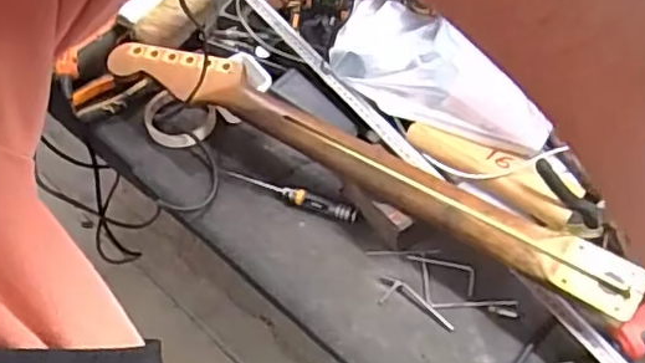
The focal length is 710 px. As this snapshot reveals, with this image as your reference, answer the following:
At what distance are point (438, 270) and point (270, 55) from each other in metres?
0.354

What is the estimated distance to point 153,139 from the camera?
0.894 metres

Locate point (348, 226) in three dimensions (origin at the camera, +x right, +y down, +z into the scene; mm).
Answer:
(30, 51, 808)

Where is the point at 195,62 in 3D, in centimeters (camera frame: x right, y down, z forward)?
(-15.4, -14.4, 86.4)

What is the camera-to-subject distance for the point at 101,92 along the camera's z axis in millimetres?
910

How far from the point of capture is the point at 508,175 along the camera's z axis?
2.545ft

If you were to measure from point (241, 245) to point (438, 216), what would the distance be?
22.8 centimetres

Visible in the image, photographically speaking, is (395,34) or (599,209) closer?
(599,209)

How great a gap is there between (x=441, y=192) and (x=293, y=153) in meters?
0.211

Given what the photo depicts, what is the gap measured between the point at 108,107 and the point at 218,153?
0.158m

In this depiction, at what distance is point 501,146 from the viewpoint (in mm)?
799

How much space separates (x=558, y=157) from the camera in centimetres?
80.2

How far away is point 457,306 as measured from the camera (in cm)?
75.1

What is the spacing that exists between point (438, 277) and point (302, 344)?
768 mm

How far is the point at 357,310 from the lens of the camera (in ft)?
2.469

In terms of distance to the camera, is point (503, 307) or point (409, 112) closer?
point (503, 307)

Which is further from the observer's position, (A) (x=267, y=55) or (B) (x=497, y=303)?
(A) (x=267, y=55)

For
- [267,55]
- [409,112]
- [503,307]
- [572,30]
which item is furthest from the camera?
[267,55]

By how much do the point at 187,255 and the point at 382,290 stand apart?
0.928 metres

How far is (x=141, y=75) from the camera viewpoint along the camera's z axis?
2.868ft

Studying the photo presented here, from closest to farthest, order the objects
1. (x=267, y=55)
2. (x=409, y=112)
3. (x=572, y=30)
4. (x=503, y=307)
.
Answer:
(x=572, y=30), (x=503, y=307), (x=409, y=112), (x=267, y=55)

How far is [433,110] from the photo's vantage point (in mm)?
816

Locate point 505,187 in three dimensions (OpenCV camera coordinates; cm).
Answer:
(19.7, 0.6, 76.4)
